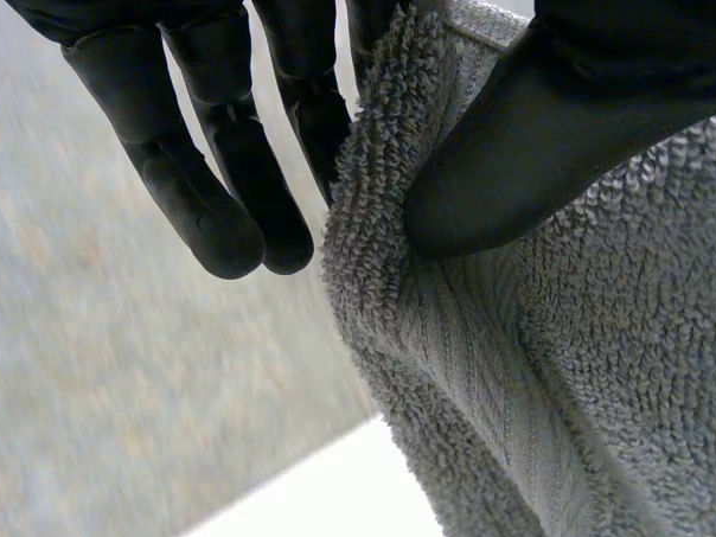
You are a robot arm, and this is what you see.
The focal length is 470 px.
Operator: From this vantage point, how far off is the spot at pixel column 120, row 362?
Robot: 62 cm
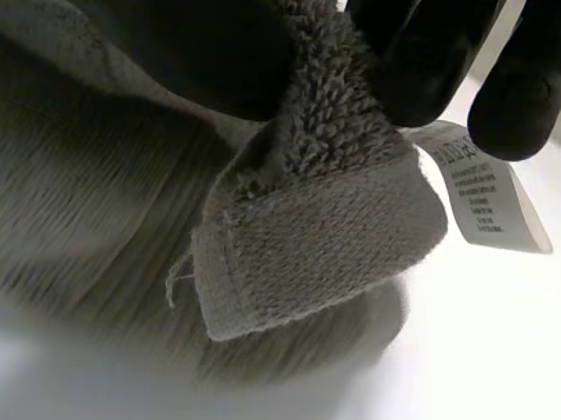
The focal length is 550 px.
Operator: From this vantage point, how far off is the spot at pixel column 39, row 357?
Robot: 16 cm
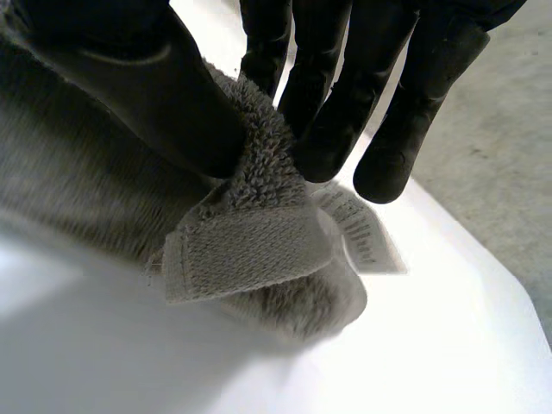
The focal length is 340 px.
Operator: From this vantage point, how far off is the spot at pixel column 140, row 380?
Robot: 12 cm
